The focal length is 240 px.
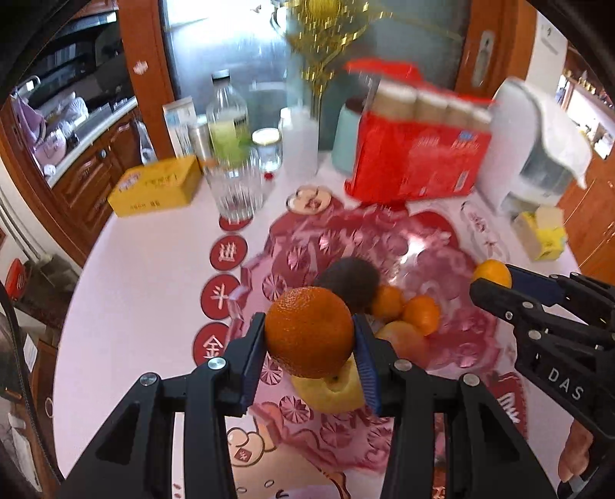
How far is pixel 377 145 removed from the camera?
0.940 feet

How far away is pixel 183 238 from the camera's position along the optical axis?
33.2 centimetres

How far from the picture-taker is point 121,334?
0.782 ft

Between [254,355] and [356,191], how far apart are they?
0.329 m

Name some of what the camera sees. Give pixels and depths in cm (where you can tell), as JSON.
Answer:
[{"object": "yellow box", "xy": [157, 188], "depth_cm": 33.4}, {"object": "white table", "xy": [138, 276], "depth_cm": 29.0}, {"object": "ribbed drinking glass", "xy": [236, 188]}, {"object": "pink glass fruit bowl", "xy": [454, 264]}, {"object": "green-labelled bottle", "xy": [227, 123], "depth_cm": 32.5}]

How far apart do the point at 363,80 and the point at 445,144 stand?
0.164 metres

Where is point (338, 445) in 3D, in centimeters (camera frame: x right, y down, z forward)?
(2.6, 14.8, 14.6)

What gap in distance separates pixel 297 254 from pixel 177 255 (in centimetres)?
18.9

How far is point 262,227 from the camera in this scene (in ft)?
1.129

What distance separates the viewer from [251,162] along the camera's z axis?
0.392 metres

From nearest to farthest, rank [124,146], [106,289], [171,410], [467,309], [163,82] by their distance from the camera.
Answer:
[171,410], [467,309], [106,289], [163,82], [124,146]

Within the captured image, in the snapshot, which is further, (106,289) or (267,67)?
(267,67)

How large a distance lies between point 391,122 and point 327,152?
0.753 ft

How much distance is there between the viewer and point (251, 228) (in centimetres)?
34.3

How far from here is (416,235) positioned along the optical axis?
0.862 ft

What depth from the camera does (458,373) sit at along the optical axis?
0.609 feet

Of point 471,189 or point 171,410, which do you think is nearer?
point 171,410

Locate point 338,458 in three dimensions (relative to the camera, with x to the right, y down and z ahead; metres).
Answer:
(0.024, 0.149, 0.130)
